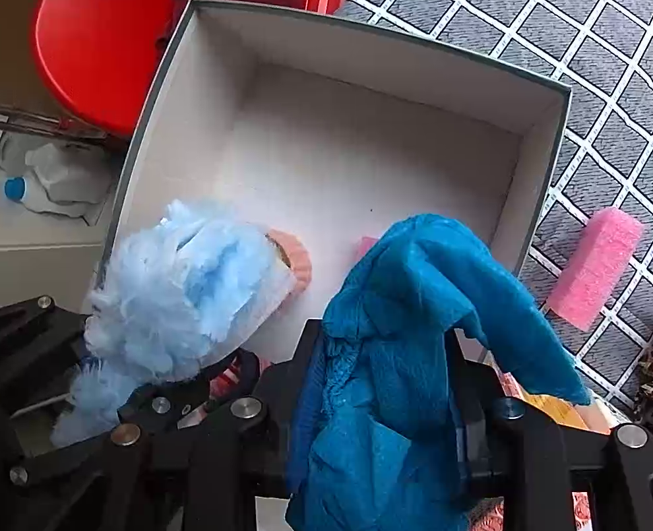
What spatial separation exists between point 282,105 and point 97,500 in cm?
26.2

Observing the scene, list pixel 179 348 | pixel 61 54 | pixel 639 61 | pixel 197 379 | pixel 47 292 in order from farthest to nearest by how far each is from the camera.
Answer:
pixel 47 292 > pixel 61 54 > pixel 639 61 > pixel 197 379 > pixel 179 348

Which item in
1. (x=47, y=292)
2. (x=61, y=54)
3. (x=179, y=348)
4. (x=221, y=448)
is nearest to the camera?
(x=221, y=448)

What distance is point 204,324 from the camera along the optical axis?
11.6 centimetres

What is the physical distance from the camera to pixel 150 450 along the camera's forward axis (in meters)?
0.074

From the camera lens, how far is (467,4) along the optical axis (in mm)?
227

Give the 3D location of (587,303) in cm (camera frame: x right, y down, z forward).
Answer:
(14.1, 2.4, 18.8)

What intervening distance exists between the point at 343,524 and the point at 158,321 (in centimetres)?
7.5

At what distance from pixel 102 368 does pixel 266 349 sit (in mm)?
154

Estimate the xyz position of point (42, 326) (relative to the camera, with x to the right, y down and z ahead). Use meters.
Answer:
(-0.125, 0.030, 0.145)

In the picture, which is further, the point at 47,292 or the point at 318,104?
the point at 47,292

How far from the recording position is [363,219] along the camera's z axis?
0.857 feet

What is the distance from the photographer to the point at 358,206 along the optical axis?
26.1 centimetres

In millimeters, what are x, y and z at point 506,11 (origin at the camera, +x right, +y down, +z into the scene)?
(121, -175, 220)

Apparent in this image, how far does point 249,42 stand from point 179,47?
0.181 feet

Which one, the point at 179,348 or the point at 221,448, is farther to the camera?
the point at 179,348

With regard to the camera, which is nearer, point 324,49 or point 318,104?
point 324,49

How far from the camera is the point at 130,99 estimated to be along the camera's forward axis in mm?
541

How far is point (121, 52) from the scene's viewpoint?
505 mm

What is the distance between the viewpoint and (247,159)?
0.280m

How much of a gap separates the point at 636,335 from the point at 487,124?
181mm

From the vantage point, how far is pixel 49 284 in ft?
3.008

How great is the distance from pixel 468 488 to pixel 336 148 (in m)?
0.231
